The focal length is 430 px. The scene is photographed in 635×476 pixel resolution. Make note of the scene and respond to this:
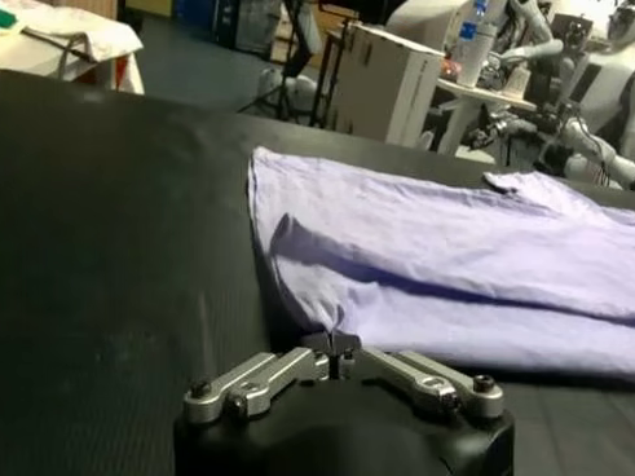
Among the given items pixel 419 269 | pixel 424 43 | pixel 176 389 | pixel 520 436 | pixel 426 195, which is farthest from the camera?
pixel 424 43

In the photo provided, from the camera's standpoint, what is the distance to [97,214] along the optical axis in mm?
298

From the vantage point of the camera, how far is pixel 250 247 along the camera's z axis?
309 millimetres

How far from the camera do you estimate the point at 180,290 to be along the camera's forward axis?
0.828 ft

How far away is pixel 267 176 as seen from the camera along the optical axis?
1.338 ft

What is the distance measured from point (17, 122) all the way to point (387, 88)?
1154 millimetres

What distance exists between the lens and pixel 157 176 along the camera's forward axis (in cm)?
36.9

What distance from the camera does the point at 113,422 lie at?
17.4 cm

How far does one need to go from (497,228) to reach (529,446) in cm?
26.9

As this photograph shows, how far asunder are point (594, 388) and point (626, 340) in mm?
67

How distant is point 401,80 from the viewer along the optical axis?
50.13 inches

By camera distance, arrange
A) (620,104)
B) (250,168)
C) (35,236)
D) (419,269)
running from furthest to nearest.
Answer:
(620,104) → (250,168) → (419,269) → (35,236)

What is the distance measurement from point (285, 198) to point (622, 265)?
0.35m

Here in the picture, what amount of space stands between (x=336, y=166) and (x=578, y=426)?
324mm

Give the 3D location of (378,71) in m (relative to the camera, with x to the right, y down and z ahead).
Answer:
(0.206, -0.564, 1.444)

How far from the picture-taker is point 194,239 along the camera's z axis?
30.1cm

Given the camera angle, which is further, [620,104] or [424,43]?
[424,43]

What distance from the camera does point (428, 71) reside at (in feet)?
4.15

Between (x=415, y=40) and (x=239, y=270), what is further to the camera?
(x=415, y=40)

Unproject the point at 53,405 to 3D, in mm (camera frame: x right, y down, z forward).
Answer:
(-110, 70, 174)

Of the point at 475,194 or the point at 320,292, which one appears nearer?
the point at 320,292

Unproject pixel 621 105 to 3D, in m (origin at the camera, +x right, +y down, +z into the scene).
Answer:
(1.276, -0.555, 1.782)

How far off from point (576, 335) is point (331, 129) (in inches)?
68.68
